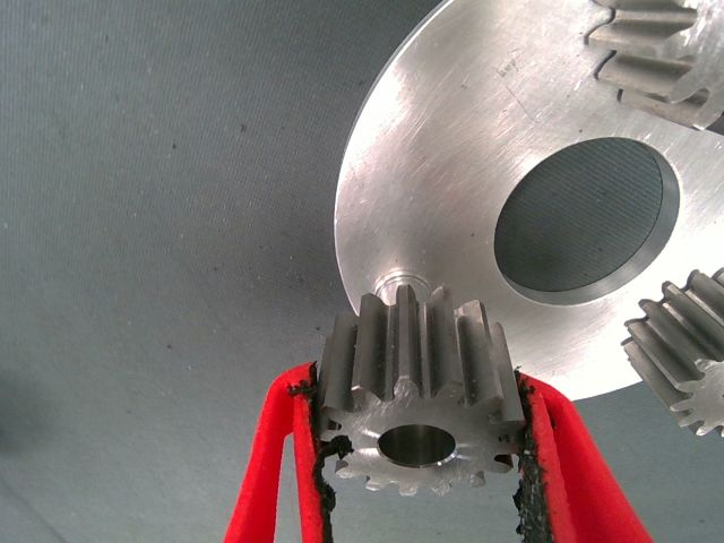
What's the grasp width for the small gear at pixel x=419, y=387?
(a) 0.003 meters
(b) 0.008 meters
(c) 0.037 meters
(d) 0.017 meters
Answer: (c) 0.037 meters
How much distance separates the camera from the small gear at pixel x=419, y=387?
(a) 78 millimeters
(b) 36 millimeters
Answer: (a) 78 millimeters
